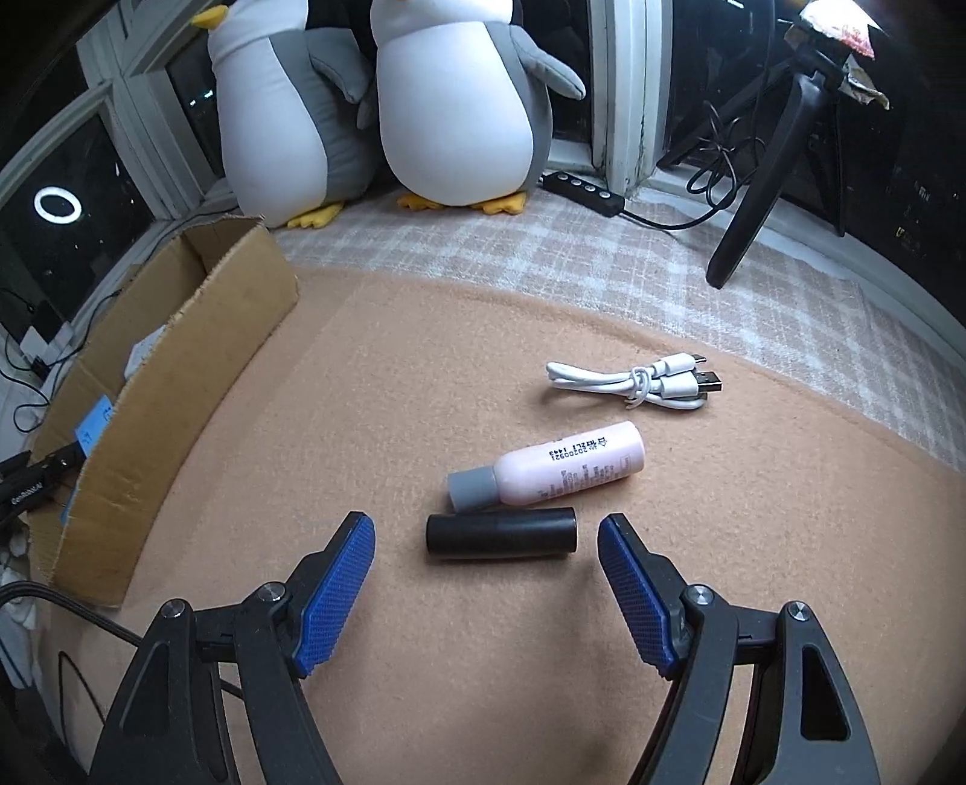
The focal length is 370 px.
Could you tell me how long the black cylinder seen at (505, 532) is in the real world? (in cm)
Estimated 5.2 cm.
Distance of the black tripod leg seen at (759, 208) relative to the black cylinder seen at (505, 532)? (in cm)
roughly 22.1 cm
